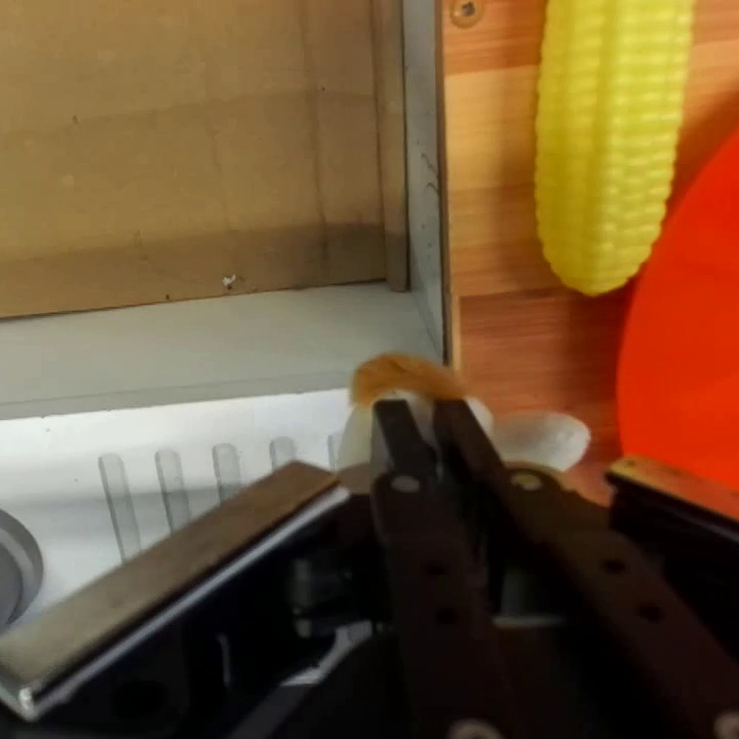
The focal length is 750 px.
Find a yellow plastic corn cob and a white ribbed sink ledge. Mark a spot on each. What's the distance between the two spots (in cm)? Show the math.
Yellow plastic corn cob: pixel (607, 148), depth ≈ 16.9 cm
White ribbed sink ledge: pixel (62, 462), depth ≈ 24.4 cm
Gap across the image ≈ 16.6 cm
Depth gap = 24.4 − 16.9 = 7.5 cm
Straight-line distance = √(gap across the image² + depth gap²) = √(16.6² + 7.5²) = 18.2 cm
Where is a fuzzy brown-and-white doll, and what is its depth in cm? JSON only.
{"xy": [403, 377], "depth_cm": 17.5}
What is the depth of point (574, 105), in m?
0.169
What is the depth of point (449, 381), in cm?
17.4
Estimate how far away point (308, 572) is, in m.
0.118
